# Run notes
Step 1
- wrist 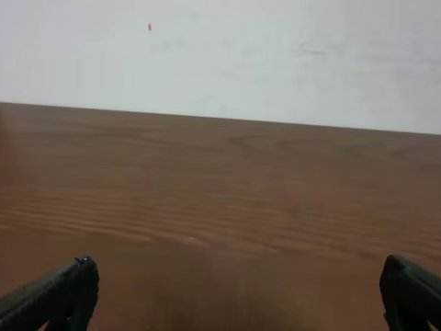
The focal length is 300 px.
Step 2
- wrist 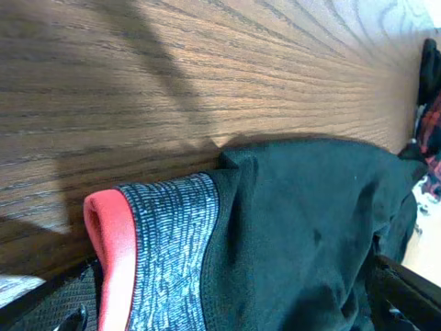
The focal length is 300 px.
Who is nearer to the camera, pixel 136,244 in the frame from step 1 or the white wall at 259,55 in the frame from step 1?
pixel 136,244 in the frame from step 1
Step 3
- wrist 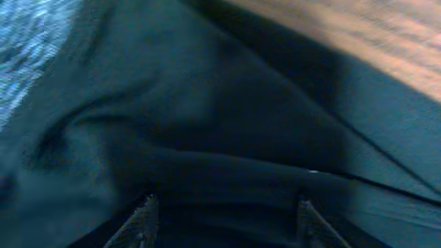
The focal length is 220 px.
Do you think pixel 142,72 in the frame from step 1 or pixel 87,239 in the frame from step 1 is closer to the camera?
pixel 87,239 in the frame from step 1
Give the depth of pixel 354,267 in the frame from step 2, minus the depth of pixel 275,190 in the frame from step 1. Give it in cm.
-15.2
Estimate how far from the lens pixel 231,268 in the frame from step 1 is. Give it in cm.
29.9
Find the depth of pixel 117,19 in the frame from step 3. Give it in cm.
10.2
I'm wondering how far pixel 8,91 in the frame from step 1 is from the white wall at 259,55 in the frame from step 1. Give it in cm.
51.9
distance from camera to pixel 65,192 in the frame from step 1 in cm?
39.8
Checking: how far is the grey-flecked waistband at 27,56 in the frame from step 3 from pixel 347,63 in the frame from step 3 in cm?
15.1
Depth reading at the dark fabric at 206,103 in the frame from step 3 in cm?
10.7
